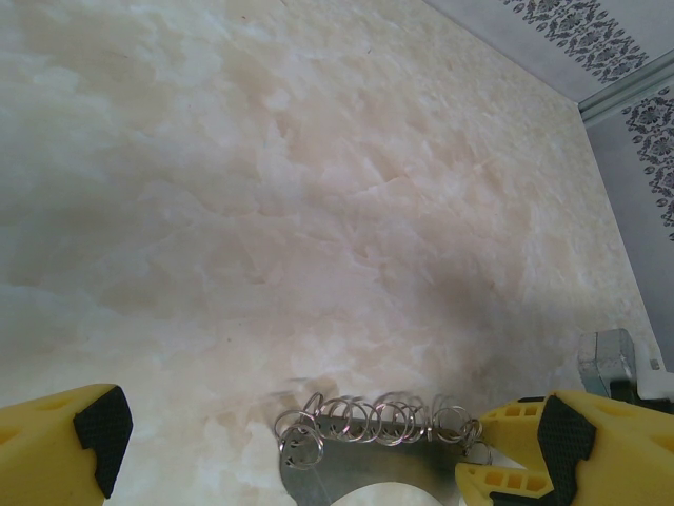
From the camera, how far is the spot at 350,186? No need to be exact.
Looks like 12 in.
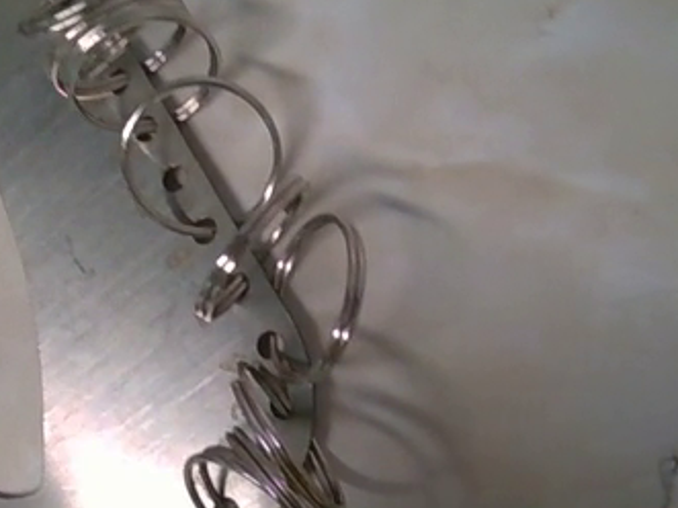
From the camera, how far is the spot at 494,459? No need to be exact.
Looks like 4 in.
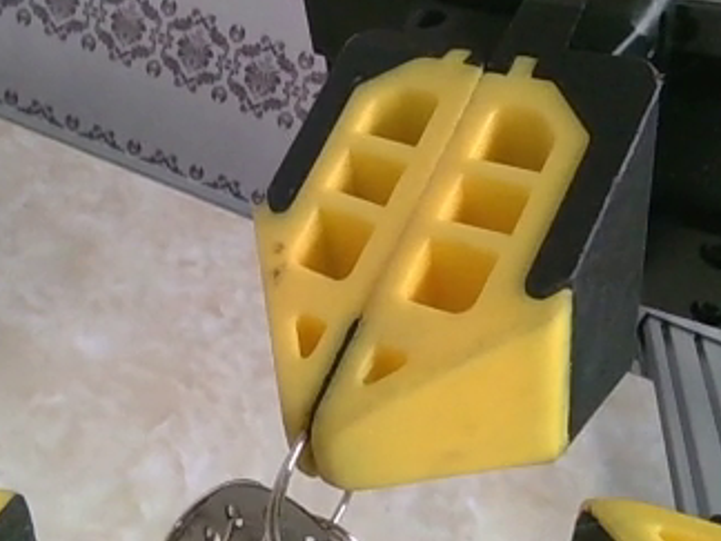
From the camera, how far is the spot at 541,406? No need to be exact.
Looks like 5 in.
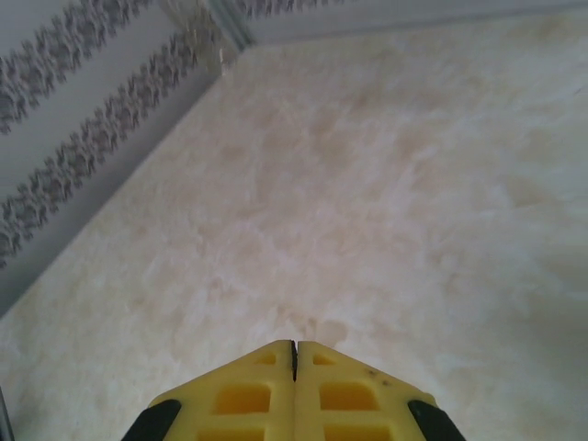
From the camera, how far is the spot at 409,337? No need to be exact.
Looks like 11 in.
